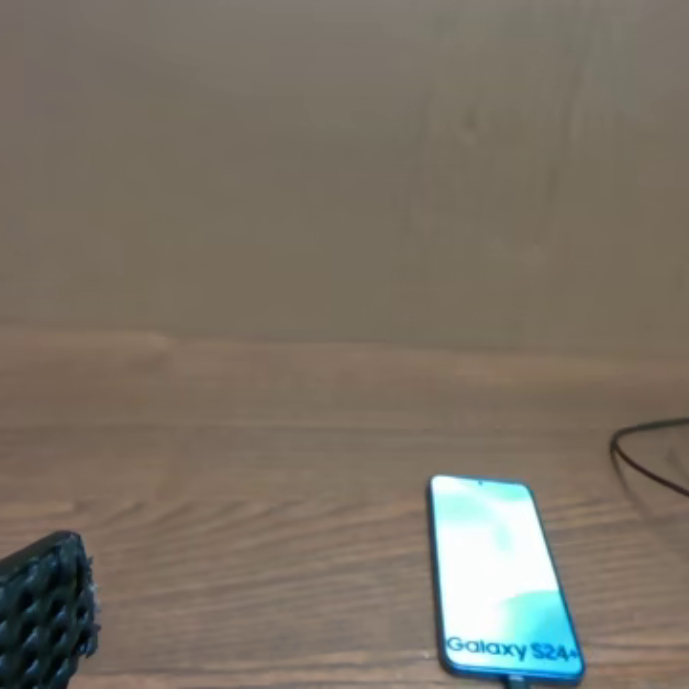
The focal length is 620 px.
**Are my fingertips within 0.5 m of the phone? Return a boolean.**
true

